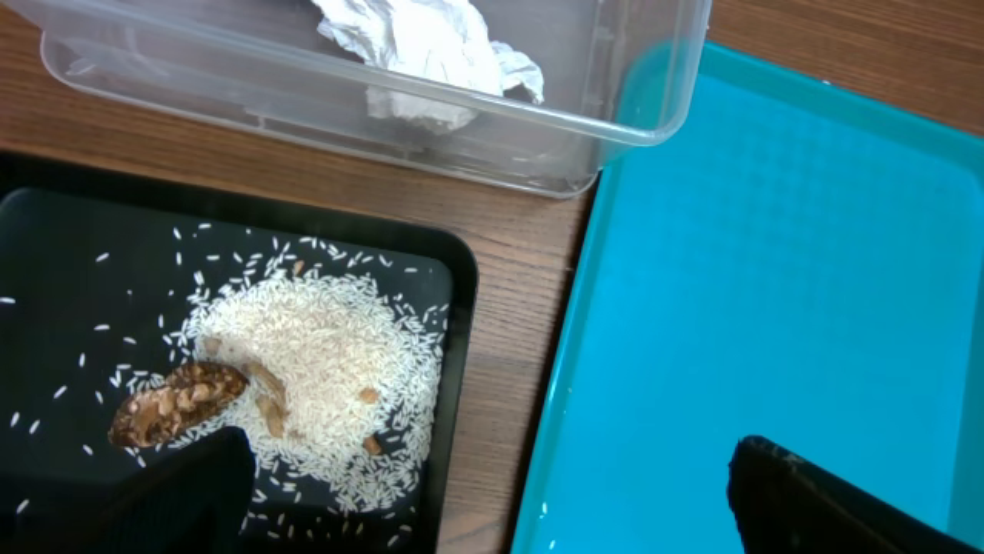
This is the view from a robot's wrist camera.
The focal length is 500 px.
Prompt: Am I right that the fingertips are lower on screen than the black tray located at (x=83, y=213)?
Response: Yes.

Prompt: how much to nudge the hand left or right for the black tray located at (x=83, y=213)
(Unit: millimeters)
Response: My estimate is 222 mm left.

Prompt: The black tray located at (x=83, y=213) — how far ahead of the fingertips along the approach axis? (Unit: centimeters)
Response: 18.6 cm forward.

